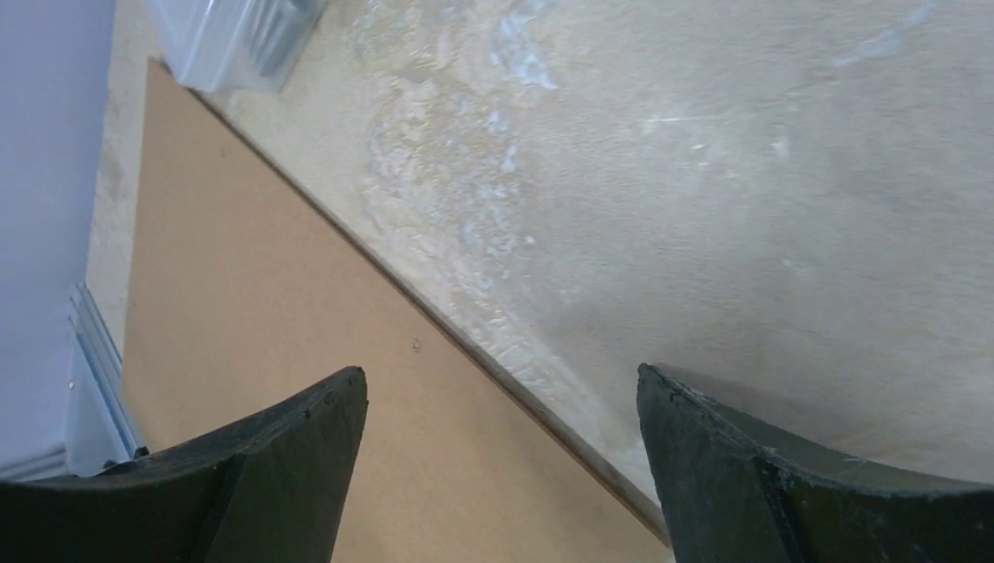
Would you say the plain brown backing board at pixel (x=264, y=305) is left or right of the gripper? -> left
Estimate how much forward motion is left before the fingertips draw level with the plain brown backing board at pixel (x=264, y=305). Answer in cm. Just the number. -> 10.3
